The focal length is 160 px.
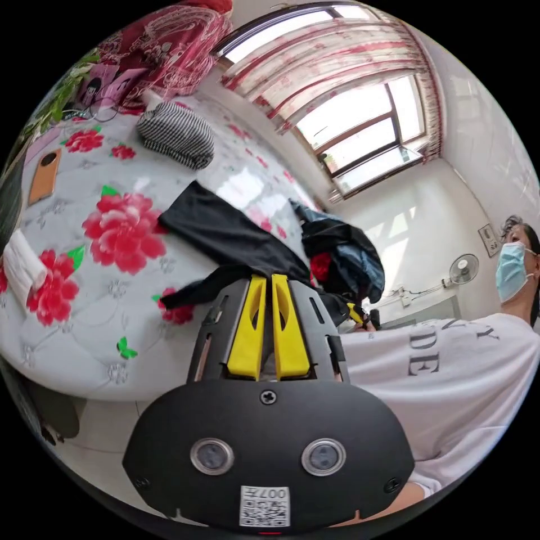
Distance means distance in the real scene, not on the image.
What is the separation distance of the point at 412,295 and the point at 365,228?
128.0 cm

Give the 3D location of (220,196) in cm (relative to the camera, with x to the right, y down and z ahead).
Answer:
(-19.6, -30.0, 54.4)

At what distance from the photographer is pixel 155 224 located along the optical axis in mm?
306

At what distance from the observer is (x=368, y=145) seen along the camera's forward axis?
1.718m

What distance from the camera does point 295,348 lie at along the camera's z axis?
0.070m

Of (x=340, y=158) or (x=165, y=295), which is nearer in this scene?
(x=165, y=295)

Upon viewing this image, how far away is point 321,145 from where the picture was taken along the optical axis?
5.851 ft

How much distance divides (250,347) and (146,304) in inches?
11.33

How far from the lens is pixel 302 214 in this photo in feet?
3.861

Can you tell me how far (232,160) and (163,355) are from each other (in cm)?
94.1

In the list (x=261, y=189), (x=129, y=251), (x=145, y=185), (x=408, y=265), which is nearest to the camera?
(x=129, y=251)

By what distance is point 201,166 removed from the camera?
474mm

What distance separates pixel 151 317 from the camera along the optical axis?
0.789 feet

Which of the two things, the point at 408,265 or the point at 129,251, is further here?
the point at 408,265

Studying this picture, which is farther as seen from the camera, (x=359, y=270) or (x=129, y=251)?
(x=359, y=270)

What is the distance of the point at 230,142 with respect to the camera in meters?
0.833

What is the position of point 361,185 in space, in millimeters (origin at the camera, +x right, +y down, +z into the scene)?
(1292, -1276, 1853)

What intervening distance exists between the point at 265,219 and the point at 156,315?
64.8 centimetres

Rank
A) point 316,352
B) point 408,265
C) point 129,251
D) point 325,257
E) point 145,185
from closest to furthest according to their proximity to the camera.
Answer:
point 316,352
point 129,251
point 145,185
point 325,257
point 408,265

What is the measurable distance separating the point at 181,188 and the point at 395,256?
265.5 cm

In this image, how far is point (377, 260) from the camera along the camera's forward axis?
2.986 ft

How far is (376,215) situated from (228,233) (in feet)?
8.602

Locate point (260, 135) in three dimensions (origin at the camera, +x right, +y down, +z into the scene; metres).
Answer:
(-0.129, -1.572, 1.376)
